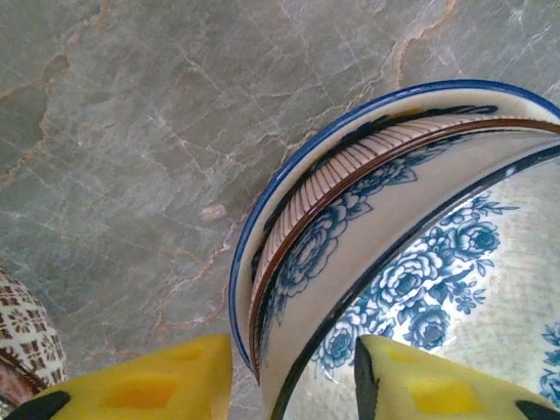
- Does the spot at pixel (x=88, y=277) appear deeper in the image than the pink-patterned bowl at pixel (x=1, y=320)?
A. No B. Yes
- B
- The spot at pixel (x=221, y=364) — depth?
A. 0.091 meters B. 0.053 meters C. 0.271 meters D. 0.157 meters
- A
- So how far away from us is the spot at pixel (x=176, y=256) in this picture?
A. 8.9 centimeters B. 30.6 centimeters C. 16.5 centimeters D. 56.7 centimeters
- C
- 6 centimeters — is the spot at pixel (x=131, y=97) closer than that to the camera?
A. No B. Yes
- A
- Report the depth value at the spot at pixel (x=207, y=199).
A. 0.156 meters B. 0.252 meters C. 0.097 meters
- A
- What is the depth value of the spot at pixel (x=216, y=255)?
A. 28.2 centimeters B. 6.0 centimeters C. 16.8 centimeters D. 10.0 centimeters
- C
